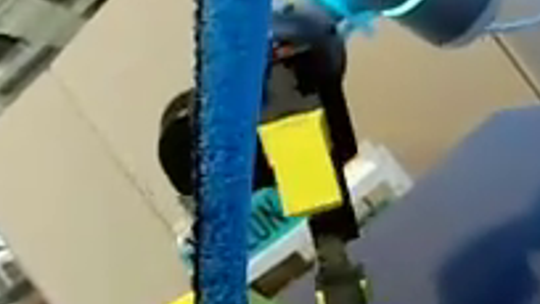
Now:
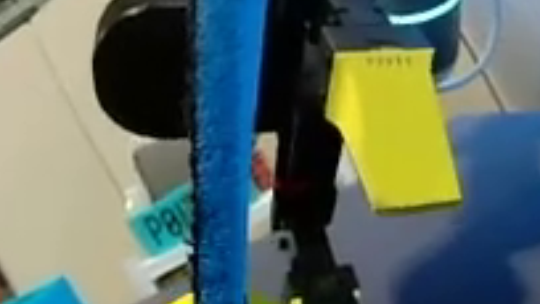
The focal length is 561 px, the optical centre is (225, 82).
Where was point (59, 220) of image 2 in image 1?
[108, 259]
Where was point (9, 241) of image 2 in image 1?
[58, 285]
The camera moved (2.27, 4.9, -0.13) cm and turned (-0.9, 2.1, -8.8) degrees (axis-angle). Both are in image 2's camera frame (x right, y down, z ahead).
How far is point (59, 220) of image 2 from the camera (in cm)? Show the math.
In image 1: (108, 259)
Lens distortion: too large to triangulate
Estimated depth ≈ 253.9 cm
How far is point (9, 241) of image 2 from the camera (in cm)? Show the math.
In image 1: (58, 285)
Lens distortion: too large to triangulate
Estimated depth ≈ 257.8 cm
